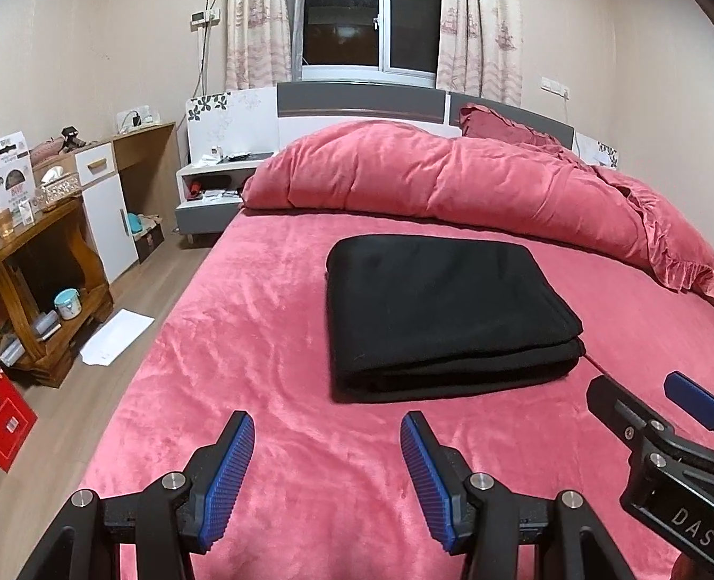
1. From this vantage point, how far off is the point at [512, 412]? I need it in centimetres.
30.2 cm
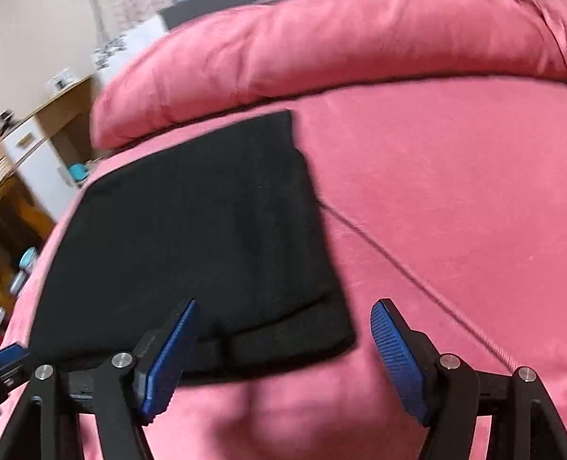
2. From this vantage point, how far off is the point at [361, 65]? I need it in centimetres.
43.9 cm
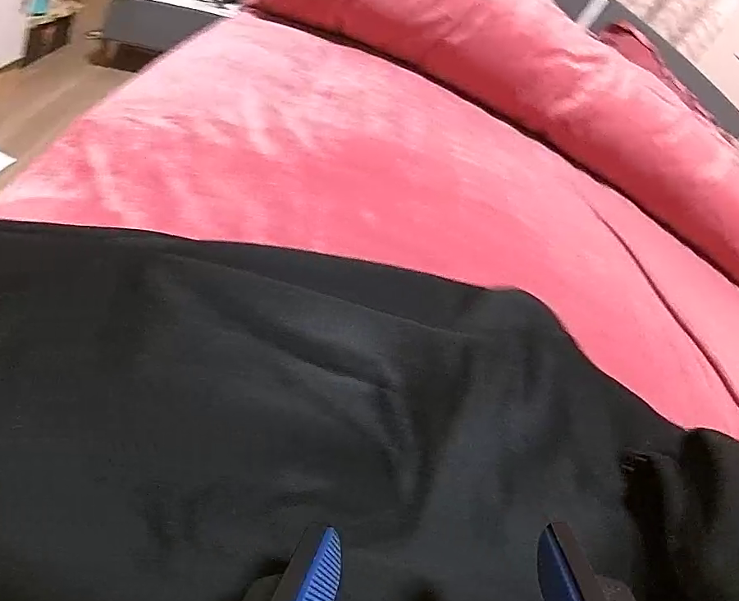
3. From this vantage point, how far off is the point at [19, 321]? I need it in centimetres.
15.6 cm
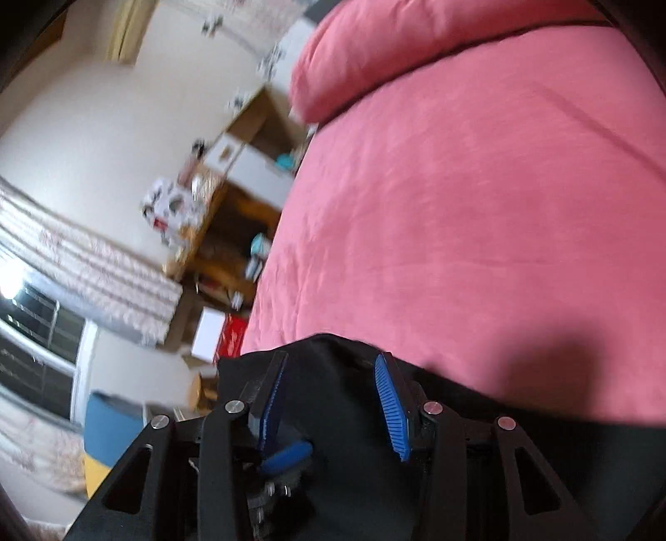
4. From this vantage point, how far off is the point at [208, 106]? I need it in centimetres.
168.3 cm
